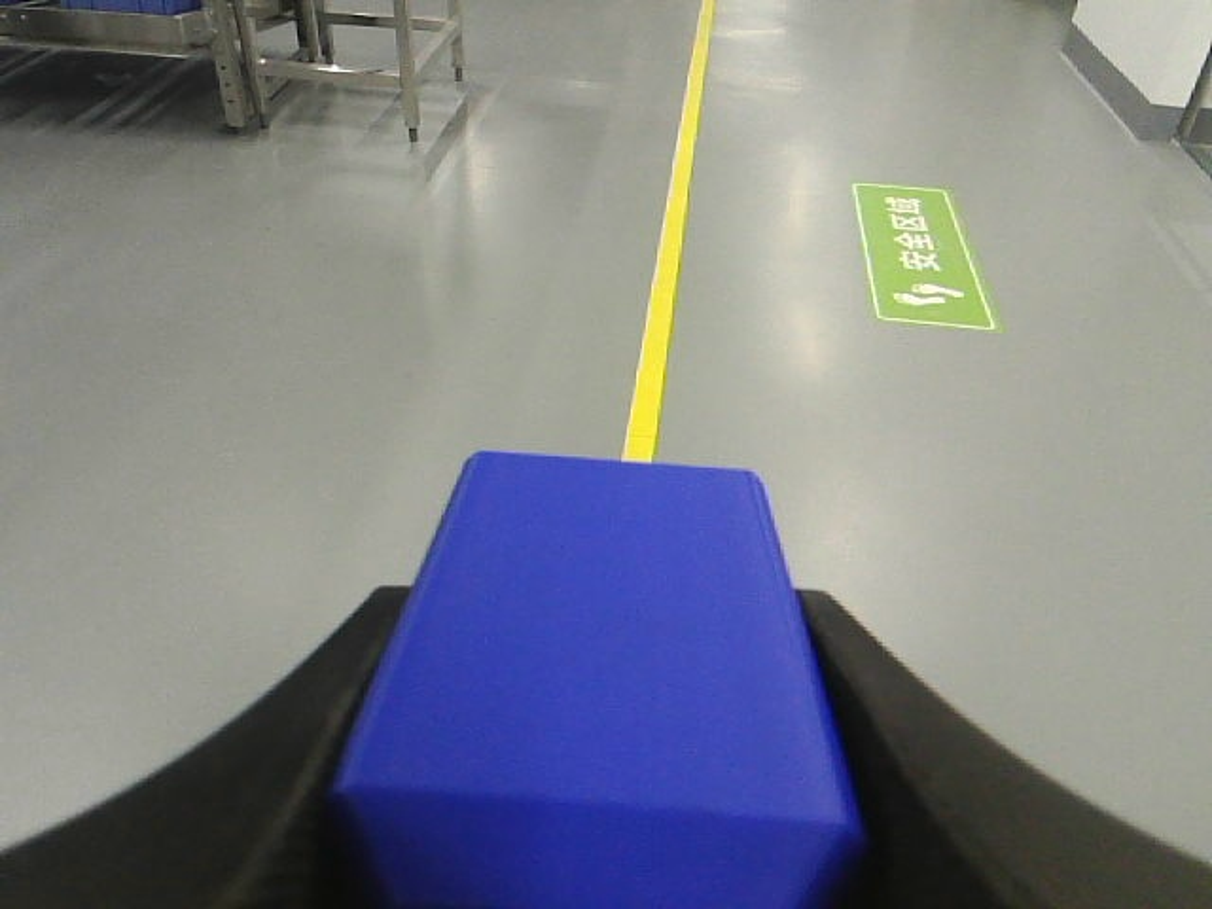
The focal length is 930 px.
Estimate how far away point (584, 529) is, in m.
0.115
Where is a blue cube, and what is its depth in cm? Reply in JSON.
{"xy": [595, 728], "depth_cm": 8.5}
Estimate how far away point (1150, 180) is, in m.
2.807
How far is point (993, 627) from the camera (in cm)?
141.8
